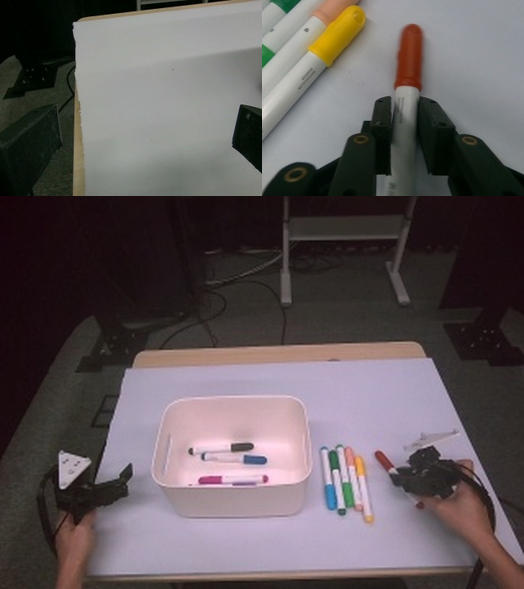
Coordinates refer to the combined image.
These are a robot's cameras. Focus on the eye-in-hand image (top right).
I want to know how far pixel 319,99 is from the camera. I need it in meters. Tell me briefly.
Somewhere near 0.116 metres.
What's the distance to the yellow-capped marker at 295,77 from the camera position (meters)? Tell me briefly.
About 0.108 metres from the camera.
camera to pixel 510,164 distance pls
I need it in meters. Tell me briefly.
Estimated at 0.108 metres.
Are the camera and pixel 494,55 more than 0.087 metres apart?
Yes
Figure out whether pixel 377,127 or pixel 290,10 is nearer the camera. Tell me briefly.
Looks like pixel 377,127.
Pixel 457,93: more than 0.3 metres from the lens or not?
No
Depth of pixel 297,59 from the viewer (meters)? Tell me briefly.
Around 0.114 metres.
